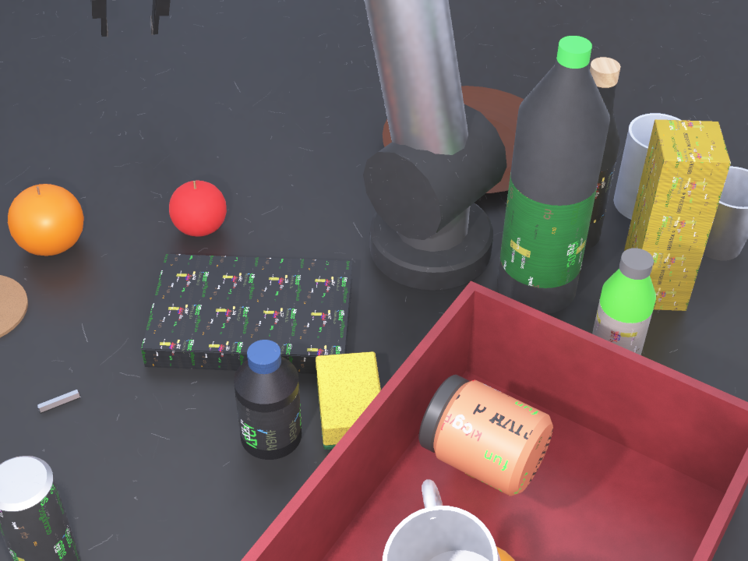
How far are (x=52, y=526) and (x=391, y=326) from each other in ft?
1.403

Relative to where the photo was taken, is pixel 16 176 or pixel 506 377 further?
pixel 16 176

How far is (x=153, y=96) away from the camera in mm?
1478

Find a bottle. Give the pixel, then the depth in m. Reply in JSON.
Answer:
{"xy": [553, 182], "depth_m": 1.070}

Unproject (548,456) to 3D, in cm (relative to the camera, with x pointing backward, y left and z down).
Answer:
(-106.0, -16.8, 16.8)

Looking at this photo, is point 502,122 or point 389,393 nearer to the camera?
point 389,393

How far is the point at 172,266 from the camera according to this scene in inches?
47.44

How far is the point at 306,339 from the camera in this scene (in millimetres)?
1131

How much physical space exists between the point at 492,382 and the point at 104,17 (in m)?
0.679

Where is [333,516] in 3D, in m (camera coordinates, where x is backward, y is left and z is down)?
(-0.960, 0.035, 0.205)

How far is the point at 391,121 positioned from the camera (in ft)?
3.718

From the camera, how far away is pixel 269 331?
1.138 meters

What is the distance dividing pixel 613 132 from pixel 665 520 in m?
0.410

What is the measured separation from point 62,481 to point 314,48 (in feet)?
2.512

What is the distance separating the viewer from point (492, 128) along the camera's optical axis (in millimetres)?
1173

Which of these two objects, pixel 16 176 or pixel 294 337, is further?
pixel 16 176

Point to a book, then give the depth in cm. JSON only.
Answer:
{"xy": [247, 310], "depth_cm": 115.9}

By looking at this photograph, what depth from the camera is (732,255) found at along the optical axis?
1.257m

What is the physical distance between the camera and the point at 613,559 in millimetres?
981
